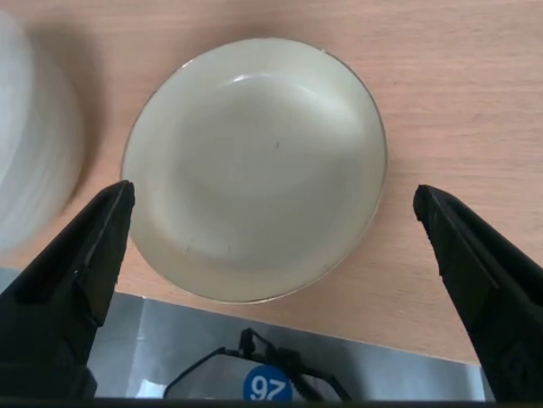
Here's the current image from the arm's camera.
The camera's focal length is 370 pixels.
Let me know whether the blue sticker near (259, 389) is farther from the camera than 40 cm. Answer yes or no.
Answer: Yes.
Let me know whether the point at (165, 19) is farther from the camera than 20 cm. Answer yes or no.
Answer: Yes.
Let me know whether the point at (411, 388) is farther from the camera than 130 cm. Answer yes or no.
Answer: No.
